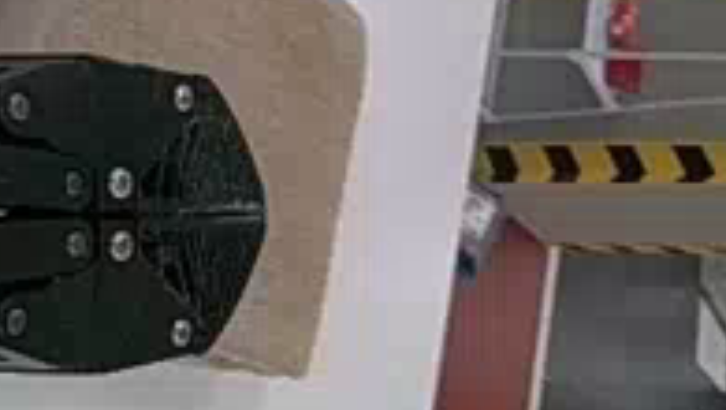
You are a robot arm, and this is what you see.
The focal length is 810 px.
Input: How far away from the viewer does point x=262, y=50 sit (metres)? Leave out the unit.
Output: 0.323
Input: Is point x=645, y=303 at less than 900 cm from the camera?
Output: Yes.
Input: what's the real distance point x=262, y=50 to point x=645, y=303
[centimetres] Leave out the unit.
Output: 465.3
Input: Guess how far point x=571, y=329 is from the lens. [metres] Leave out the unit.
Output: 3.411
